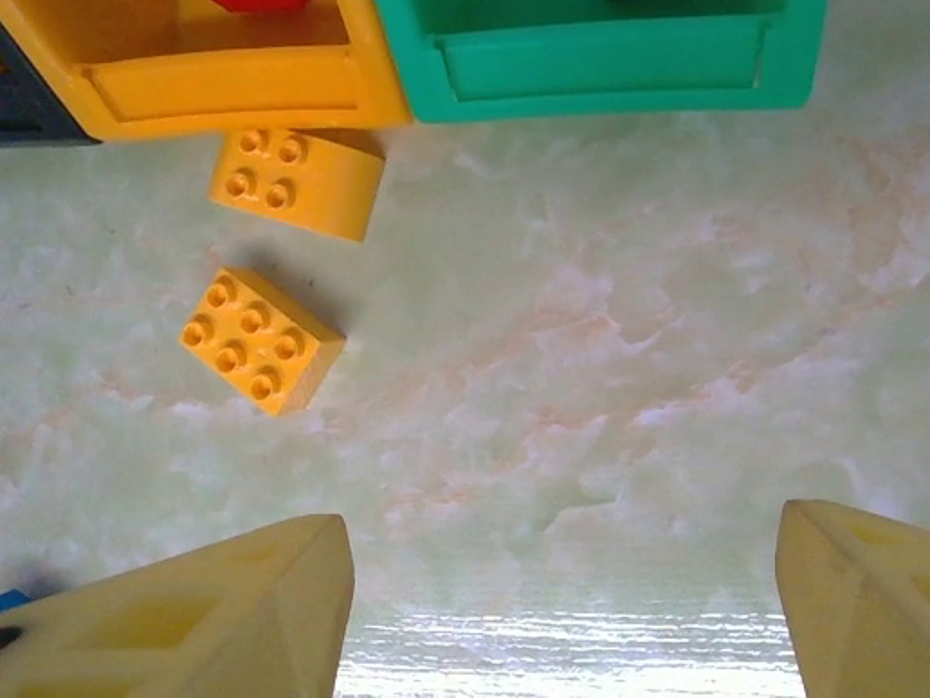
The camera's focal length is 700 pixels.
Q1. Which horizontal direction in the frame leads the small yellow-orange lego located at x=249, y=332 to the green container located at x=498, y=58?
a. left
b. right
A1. b

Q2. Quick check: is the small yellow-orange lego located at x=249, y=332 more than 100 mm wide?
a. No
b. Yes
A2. a

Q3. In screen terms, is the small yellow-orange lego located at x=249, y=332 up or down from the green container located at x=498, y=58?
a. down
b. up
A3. a

